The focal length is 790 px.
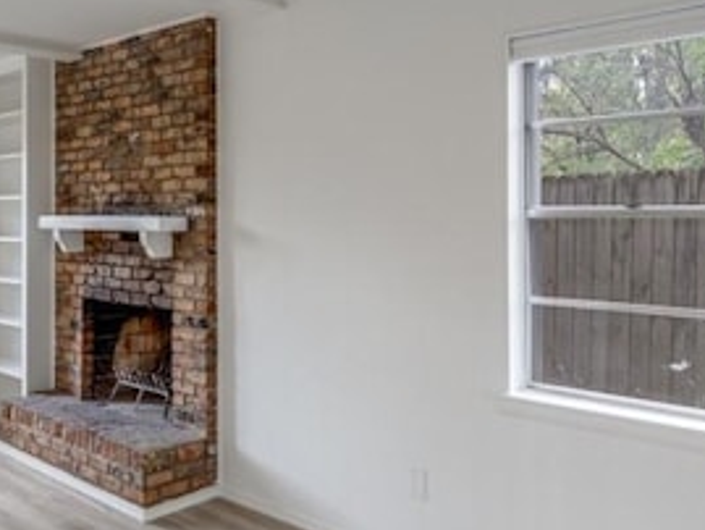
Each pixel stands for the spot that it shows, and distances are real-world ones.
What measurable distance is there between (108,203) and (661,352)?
317 cm

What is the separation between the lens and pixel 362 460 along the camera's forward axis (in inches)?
147

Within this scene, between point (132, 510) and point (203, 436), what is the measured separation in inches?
20.3

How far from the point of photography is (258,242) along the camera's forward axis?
4060 millimetres

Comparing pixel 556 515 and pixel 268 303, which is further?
pixel 268 303

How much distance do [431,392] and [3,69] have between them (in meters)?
3.75

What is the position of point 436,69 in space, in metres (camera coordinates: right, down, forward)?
(0.34, -0.83, 3.32)

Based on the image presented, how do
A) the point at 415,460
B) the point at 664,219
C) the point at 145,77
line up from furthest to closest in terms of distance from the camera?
the point at 145,77
the point at 415,460
the point at 664,219

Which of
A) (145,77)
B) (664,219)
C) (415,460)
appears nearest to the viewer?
(664,219)

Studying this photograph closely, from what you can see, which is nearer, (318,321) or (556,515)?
(556,515)

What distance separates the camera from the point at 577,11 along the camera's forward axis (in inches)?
116

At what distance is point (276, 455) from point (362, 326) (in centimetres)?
90

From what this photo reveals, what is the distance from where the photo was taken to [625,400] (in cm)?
310

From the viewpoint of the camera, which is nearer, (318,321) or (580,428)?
(580,428)

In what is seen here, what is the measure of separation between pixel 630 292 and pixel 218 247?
2.09m

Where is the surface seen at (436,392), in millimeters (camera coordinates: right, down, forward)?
(324, 513, 3450)

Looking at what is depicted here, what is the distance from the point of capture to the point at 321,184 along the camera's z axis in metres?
3.77

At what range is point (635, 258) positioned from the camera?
303 centimetres

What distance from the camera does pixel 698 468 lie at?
2.85 meters

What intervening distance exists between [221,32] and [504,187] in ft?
6.03

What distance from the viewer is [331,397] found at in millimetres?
3816

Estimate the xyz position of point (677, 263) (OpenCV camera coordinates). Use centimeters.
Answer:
(110, -2, 295)

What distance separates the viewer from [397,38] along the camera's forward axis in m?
3.43
